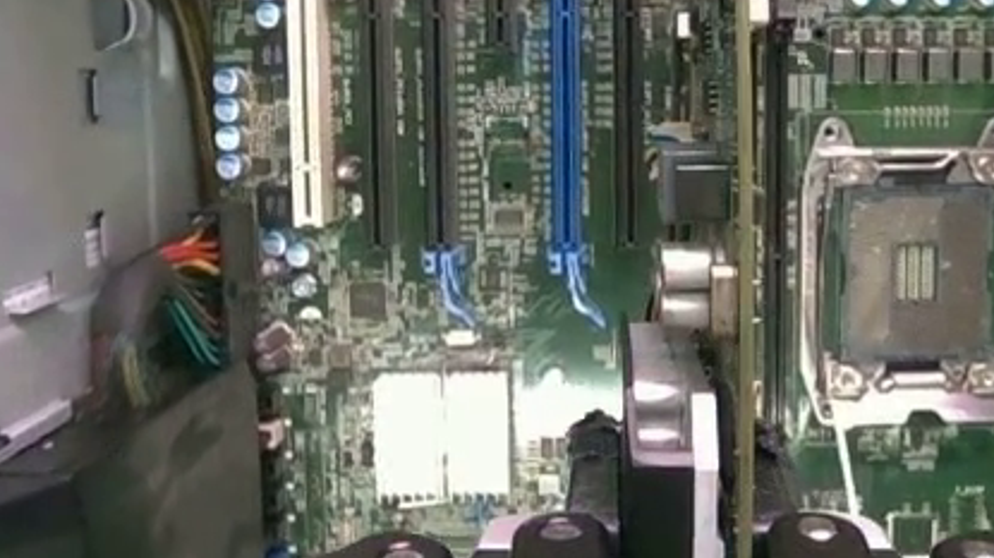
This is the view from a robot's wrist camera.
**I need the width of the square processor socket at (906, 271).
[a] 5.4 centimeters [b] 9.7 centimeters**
a

